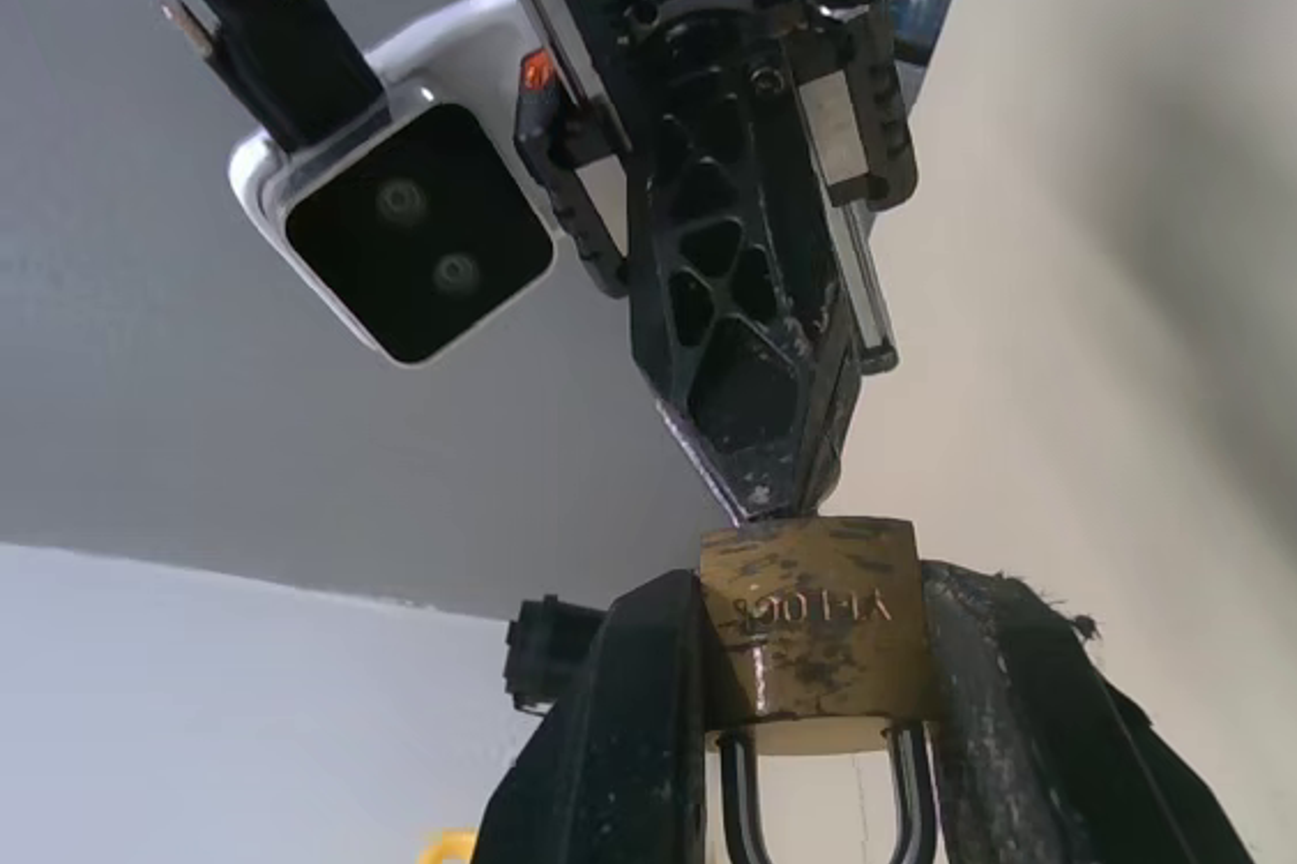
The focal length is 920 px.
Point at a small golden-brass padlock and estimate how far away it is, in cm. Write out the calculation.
Location: (816, 611)
Edge pixels: (720, 640), (927, 630)
Size in the image = √((927 - 720)² + (640 - 630)²) = 207 px
Actual size ≈ 2.1 cm
Depth = focal length · actual size / size in the image = 920 · 2.1 / 207 = 9.3 cm
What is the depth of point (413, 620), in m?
1.018
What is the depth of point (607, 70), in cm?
13.1
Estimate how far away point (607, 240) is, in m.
0.161
